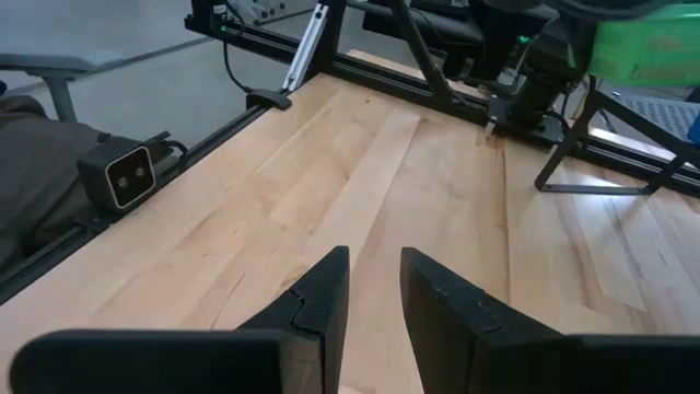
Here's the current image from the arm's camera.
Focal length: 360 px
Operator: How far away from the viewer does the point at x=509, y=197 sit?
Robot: Approx. 444mm
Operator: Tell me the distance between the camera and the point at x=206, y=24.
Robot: Approx. 660mm
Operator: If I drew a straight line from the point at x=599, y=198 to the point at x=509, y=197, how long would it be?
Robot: Approx. 154mm
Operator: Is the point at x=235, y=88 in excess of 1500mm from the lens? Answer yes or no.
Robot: Yes
